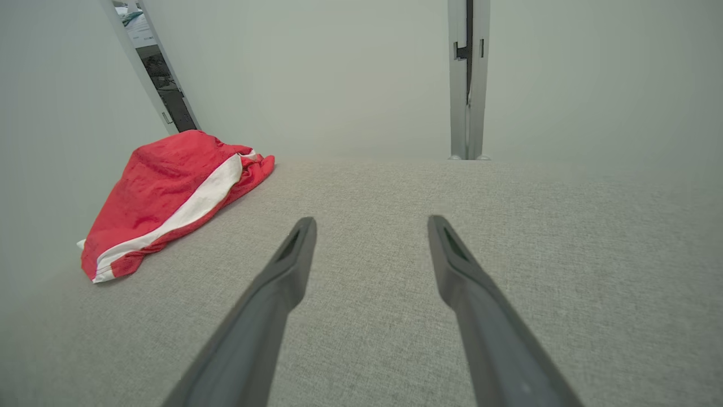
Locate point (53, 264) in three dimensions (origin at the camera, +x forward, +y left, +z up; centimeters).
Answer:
(64.5, 75.4, -15.1)

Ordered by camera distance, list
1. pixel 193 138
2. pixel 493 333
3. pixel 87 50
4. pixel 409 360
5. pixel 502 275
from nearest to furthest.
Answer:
pixel 493 333, pixel 409 360, pixel 502 275, pixel 193 138, pixel 87 50

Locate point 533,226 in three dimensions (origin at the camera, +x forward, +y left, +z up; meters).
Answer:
(0.260, -0.161, -0.022)

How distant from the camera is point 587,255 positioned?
8.76 inches

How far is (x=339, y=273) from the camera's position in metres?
0.257

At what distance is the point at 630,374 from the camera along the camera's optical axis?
0.496ft

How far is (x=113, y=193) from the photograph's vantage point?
39.9cm

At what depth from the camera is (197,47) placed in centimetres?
88.2

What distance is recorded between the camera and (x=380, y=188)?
373mm

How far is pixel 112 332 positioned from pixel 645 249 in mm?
485

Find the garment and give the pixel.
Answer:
(164, 197)

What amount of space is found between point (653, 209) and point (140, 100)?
1080mm

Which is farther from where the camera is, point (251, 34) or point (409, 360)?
point (251, 34)

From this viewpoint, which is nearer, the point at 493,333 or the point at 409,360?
the point at 493,333

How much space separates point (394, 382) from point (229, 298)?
17.1 centimetres

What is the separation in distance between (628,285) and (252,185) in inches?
18.00

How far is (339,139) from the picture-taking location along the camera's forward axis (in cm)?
84.5

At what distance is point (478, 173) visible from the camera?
37.3cm
